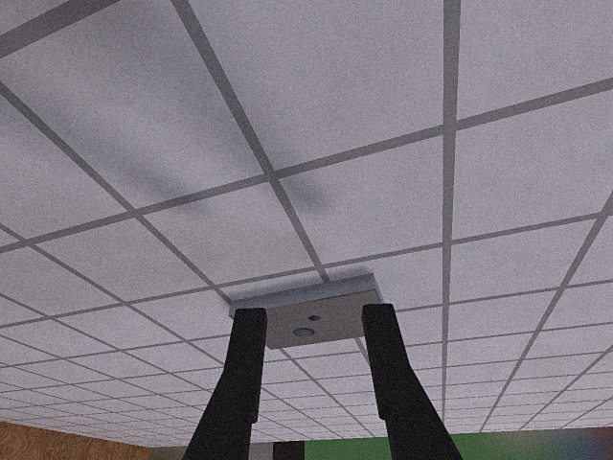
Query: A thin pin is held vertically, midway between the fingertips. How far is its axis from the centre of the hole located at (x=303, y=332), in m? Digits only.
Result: 0.070
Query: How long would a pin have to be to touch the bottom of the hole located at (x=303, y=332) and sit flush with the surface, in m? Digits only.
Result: 0.004
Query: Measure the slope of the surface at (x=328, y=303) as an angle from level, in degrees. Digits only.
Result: 2
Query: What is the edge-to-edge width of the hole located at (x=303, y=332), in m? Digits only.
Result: 0.012
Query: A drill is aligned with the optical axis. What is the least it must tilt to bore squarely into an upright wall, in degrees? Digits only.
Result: 42
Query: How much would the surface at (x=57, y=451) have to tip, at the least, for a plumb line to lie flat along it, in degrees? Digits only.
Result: 0
